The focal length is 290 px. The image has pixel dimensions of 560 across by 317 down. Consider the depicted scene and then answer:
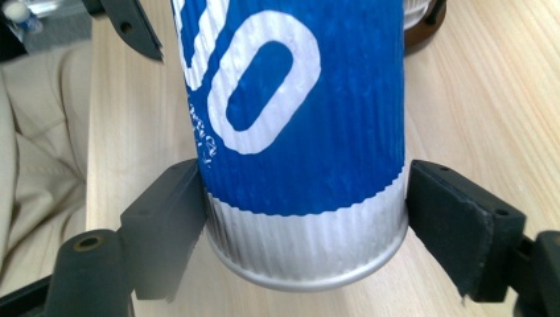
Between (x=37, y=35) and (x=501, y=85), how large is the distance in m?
1.508

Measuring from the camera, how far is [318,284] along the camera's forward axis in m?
0.070

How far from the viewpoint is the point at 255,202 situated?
6.5 centimetres

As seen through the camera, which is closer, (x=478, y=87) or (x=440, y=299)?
(x=440, y=299)

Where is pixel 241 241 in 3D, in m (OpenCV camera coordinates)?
(-0.010, 0.021, 0.071)

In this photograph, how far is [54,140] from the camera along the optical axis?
0.976 ft

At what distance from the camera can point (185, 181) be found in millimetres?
76

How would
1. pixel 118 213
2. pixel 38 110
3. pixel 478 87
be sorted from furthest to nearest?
pixel 38 110
pixel 478 87
pixel 118 213

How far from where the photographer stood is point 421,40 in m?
0.212

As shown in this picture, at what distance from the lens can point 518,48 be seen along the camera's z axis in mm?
218

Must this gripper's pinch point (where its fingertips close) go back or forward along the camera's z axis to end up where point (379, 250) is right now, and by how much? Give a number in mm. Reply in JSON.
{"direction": "back", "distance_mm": 39}

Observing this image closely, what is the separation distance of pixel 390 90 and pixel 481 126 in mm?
180

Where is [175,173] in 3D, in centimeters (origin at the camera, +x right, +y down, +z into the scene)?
(-2.9, 0.4, 8.0)

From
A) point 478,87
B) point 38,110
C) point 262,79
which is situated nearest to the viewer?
point 262,79

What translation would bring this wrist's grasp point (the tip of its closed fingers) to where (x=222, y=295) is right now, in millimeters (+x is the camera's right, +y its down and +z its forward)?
(-42, 74, 55)

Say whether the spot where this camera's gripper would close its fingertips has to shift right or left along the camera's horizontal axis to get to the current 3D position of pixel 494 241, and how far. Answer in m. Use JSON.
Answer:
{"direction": "right", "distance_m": 0.038}

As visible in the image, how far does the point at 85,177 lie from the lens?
1.018ft

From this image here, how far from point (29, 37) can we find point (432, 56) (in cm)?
147.8

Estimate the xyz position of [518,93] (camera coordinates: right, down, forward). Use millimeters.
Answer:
(172, -47, 205)

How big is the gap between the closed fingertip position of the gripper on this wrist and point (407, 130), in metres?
0.120

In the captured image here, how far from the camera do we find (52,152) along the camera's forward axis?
29.5 centimetres

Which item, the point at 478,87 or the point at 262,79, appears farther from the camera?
the point at 478,87

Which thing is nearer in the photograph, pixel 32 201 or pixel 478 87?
pixel 478 87

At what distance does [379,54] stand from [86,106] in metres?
0.343

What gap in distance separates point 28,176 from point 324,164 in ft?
1.064

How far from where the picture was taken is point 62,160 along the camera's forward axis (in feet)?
0.983

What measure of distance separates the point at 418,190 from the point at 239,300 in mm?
127
